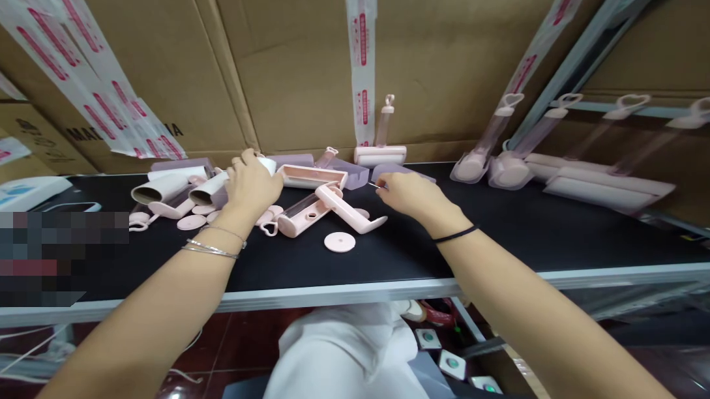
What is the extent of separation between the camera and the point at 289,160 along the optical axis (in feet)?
1.50

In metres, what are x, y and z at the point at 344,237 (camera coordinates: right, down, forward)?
(-0.015, 0.066, 0.271)

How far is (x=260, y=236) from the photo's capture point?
26.7 centimetres

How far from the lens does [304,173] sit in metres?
0.36

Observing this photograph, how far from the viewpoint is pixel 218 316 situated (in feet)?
2.57

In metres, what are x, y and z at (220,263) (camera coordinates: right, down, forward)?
(-0.130, 0.082, 0.182)

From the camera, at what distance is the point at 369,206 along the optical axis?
37.6 centimetres

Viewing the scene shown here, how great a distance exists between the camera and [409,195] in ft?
0.85

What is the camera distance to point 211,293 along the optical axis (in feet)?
0.55

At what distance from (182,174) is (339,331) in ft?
1.53

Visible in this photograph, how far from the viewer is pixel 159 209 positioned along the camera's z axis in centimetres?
27.1

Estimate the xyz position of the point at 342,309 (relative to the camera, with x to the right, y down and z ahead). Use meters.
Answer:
(-0.026, 0.279, 0.393)

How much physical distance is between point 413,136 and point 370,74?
18.4 centimetres

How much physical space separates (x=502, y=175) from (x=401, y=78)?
0.999 ft

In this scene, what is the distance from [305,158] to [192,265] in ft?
1.21

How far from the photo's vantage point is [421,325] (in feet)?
2.86

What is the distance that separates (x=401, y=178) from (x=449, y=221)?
0.09 m

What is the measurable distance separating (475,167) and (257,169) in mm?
387
